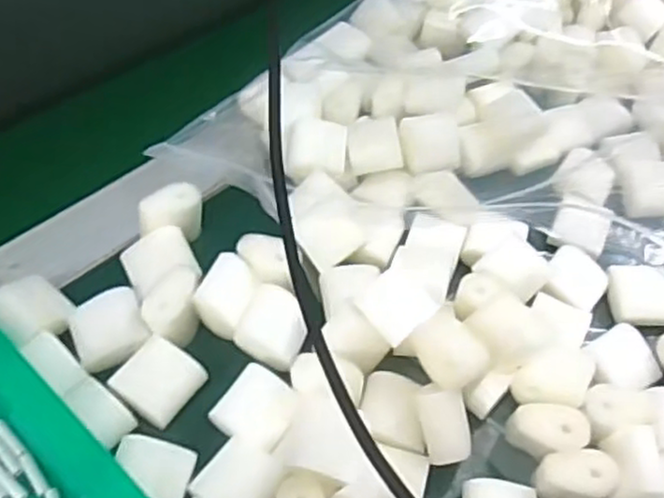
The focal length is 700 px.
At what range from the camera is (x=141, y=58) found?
1.069 metres

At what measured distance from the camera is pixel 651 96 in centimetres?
49.4

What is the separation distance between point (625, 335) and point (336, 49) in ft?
0.950

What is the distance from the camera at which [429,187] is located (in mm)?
436

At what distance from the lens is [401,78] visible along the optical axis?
48.0 cm

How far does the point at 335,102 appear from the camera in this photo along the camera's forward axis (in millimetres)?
467

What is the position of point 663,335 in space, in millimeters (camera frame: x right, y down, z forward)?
(183, 48, 379)

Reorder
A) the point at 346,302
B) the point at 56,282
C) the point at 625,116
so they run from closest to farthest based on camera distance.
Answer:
the point at 346,302 → the point at 56,282 → the point at 625,116

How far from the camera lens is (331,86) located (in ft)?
1.540

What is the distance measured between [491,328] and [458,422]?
51mm

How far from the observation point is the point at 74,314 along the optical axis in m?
0.389

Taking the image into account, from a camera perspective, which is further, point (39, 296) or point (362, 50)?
point (362, 50)

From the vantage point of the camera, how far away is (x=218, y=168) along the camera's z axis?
17.78 inches

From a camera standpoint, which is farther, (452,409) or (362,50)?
(362,50)

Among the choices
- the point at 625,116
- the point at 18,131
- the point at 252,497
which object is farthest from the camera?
the point at 18,131

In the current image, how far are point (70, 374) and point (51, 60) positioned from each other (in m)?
0.740

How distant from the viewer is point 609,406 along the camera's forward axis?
1.148 feet

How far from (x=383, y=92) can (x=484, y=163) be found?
0.276ft

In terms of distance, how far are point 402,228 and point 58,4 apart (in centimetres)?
72.2

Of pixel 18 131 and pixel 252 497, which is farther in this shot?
pixel 18 131

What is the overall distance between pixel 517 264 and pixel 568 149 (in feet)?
0.403

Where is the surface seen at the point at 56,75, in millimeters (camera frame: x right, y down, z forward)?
(-381, -244, 999)

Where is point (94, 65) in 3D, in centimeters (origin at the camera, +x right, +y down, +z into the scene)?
(-33.8, -26.6, 102.7)
